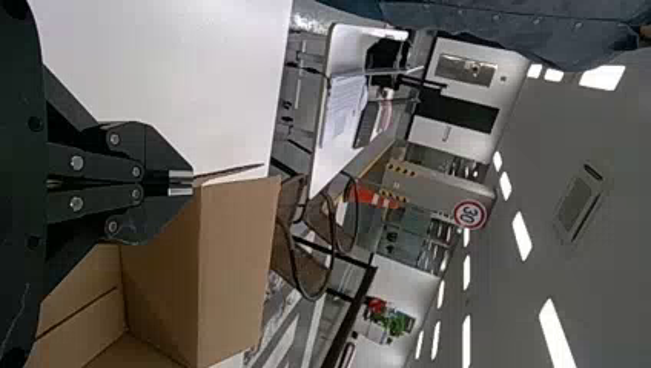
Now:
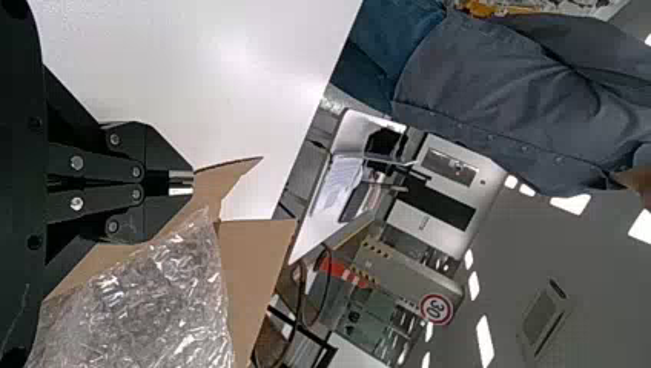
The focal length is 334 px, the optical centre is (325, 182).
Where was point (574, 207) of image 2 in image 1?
[607, 83]
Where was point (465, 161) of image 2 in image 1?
[482, 60]
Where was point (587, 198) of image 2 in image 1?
[620, 71]
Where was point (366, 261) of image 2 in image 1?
[394, 183]
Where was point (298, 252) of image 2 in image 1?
[317, 185]
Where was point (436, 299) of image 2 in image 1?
[469, 205]
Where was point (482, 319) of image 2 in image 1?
[517, 216]
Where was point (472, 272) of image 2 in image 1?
[502, 173]
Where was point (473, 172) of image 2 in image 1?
[492, 70]
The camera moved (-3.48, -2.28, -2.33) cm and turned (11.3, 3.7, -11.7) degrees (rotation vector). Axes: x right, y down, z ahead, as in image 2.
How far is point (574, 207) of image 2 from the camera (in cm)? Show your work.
Same point in image 1: (607, 83)
Lens distortion: small
With the camera's turn undone = (607, 83) rotated by (-11.3, -3.7, 11.7) degrees = (573, 206)
Parallax in x = 573 - 574 = -1 px, too small to triangulate
Estimated depth: about 420.2 cm
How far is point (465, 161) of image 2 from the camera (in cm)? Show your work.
Same point in image 1: (482, 60)
Lens distortion: small
With the camera's turn undone = (482, 60) rotated by (-11.3, -3.7, 11.7) degrees = (464, 162)
Parallax in x = 464 - 465 = -1 px, too small to triangulate
Estimated depth: about 911.5 cm
